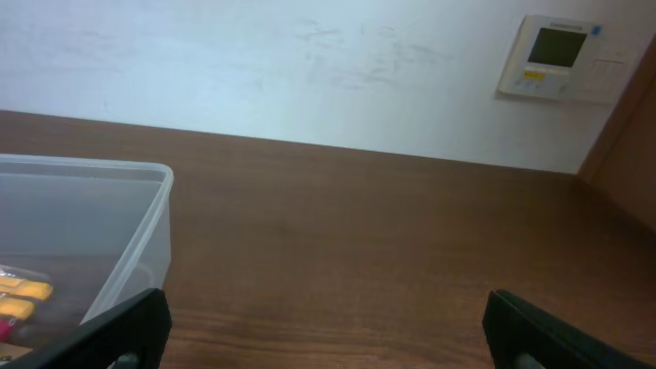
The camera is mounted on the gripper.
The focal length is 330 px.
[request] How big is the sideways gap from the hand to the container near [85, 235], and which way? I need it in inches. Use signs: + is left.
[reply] +8.8
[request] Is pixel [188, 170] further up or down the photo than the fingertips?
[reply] up
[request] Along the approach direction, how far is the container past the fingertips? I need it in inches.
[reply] 7.3
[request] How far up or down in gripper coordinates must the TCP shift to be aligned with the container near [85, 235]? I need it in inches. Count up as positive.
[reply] -3.9
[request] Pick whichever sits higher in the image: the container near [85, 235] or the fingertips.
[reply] the container near [85, 235]
